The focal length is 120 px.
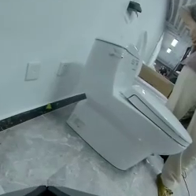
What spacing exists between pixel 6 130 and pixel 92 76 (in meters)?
0.59

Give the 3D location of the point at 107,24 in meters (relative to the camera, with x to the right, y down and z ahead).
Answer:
(0.107, -0.575, 0.963)

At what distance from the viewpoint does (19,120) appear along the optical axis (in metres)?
0.60

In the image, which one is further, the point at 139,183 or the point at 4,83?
the point at 139,183

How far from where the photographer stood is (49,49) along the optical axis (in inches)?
22.91

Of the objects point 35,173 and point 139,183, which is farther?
point 139,183

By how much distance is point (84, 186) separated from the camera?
20.16 inches

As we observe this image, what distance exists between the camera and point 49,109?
2.789 ft

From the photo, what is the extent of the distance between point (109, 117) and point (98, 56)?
1.105 ft

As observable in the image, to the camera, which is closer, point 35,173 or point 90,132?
point 35,173

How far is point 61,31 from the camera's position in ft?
1.93

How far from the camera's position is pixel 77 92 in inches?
43.53

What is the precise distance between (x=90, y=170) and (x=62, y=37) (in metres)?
0.76

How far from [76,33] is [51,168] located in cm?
78.2

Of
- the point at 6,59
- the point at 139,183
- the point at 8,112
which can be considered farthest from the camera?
the point at 139,183

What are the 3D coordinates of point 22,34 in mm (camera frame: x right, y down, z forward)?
(-271, -277, 405)

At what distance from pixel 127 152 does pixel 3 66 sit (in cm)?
79.1

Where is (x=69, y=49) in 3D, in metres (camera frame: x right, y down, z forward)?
(-0.154, -0.298, 0.726)

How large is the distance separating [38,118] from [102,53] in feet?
1.89

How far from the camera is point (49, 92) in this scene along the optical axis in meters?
0.75

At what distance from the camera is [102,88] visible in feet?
2.19

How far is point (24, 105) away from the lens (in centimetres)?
59.5

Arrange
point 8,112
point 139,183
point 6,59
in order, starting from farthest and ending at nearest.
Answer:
point 139,183 > point 8,112 > point 6,59
